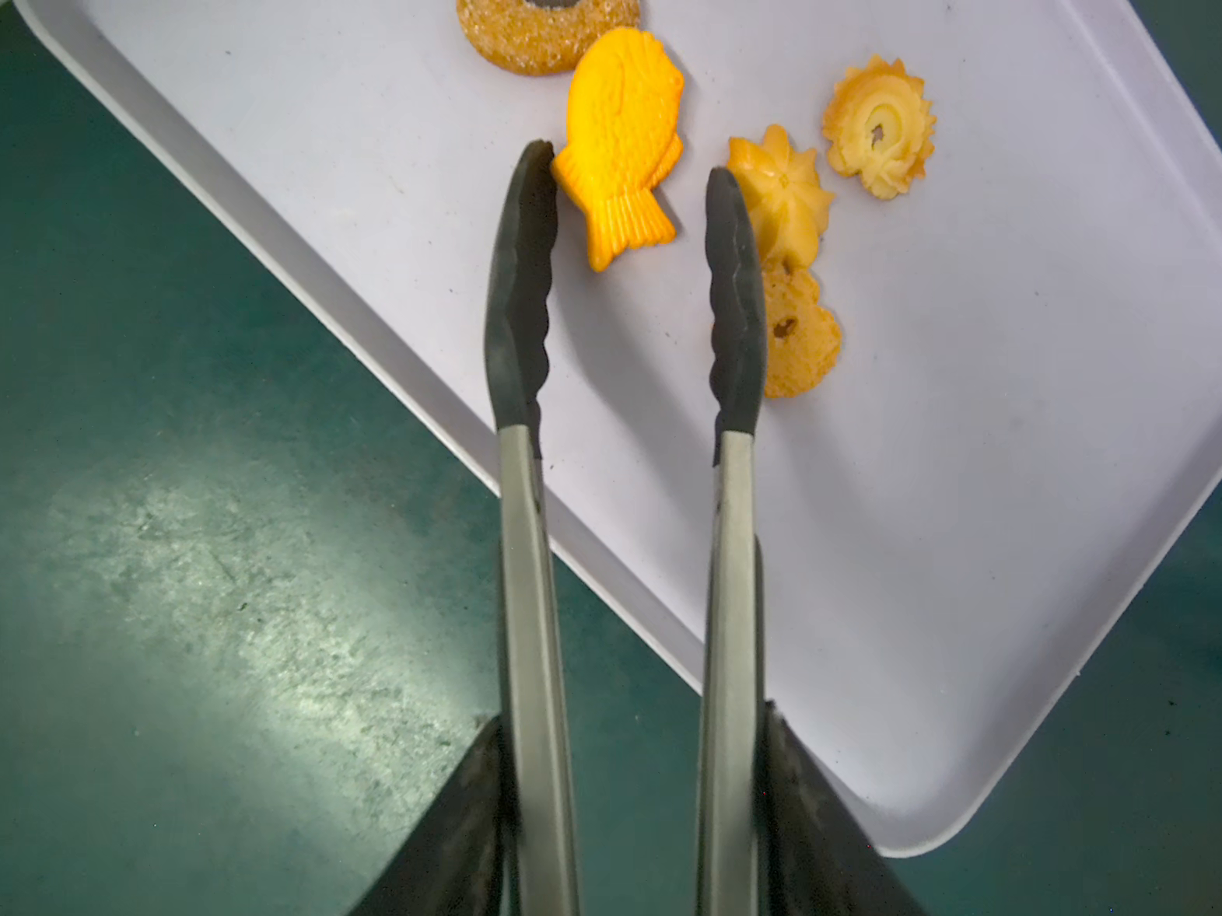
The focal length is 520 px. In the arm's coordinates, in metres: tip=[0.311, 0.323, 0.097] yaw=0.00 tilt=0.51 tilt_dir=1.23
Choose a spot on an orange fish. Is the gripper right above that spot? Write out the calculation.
Orange fish: at (622, 150)
Going straight down, the gripper lands at: (586, 620)
Offset right in the image ≈ 0.007 m
Offset up in the image ≈ 0.136 m
Image right, in the arm's axes = (cos(yaw), sin(yaw)) = (cos(0.00), sin(0.00)) = (1.000, 0.000)
Image up, in the arm's axes = (-sin(yaw), cos(yaw)) = (0.000, 1.000)
Move = offset right × image right + offset up × image up = 0.007 × (1.000, 0.000) + 0.136 × (0.000, 1.000) = (0.007, 0.136) m
Target = tip + move = (0.311, 0.323) + (0.007, 0.136) = (0.318, 0.459) m
Length of the move = √(0.007² + 0.136²) = 0.136 m
Lined up (within 0.02 m)? 0.136 ≥ 0.02, so no
